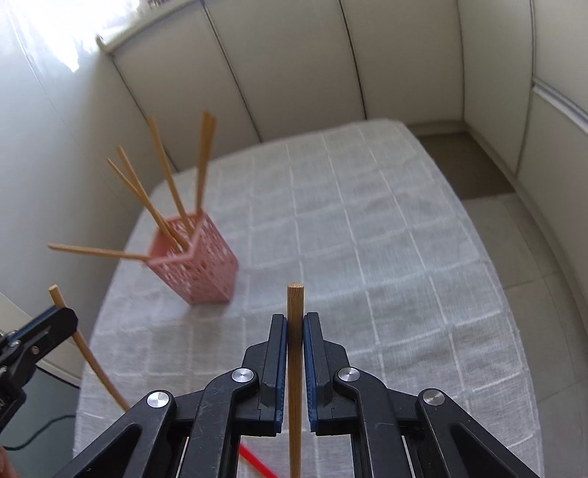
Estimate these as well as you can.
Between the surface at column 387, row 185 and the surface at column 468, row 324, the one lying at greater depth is the surface at column 387, row 185.
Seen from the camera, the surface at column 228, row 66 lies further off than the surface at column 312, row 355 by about 0.641 metres.
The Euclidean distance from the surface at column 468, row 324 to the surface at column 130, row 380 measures 0.401 metres.
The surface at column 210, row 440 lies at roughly 0.044 metres from the camera.
